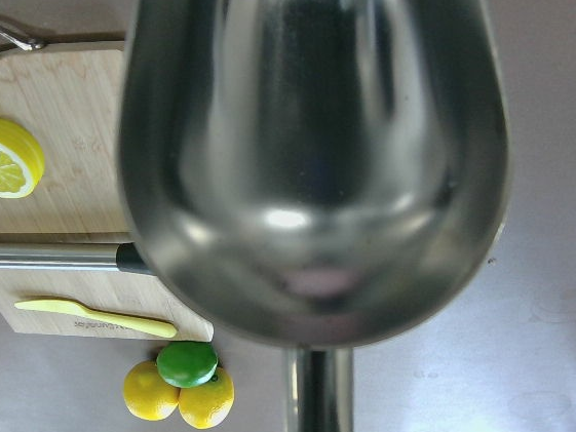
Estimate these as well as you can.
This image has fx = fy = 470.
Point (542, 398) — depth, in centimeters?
56.2 centimeters
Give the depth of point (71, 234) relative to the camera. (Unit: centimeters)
42.5 centimeters
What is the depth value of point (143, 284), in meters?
0.465 meters
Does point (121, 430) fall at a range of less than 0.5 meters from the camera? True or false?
false
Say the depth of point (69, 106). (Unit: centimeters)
33.7 centimeters
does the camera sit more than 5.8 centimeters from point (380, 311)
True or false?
true
